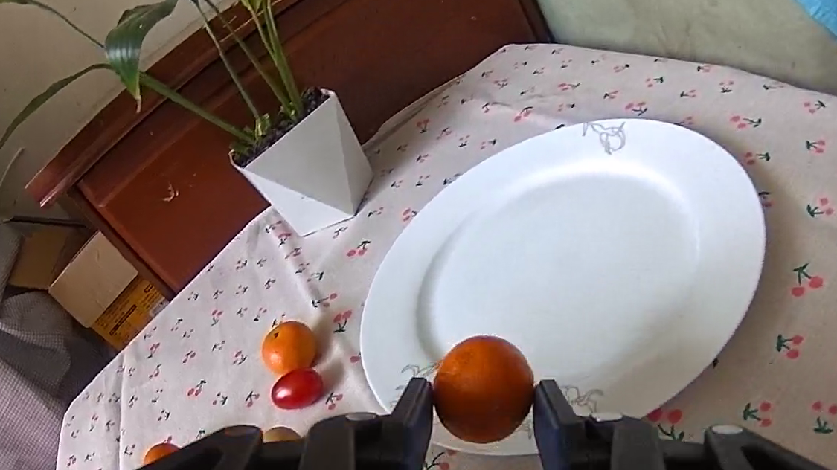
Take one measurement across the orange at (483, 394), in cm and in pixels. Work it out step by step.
True size ≈ 2.8 cm
Edges: (483, 335), (483, 443)
Apparent size = 443 - 335 = 108 px
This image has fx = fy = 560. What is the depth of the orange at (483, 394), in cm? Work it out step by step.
Depth = focal length · true size / apparent size = 560 · 2.8 / 108 = 14.5 cm
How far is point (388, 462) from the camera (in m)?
0.095
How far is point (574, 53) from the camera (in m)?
0.435
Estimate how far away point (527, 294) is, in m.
0.264
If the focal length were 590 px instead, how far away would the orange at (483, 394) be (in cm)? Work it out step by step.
Depth = focal length · true size / apparent size = 590 · 2.8 / 108 = 15.3 cm
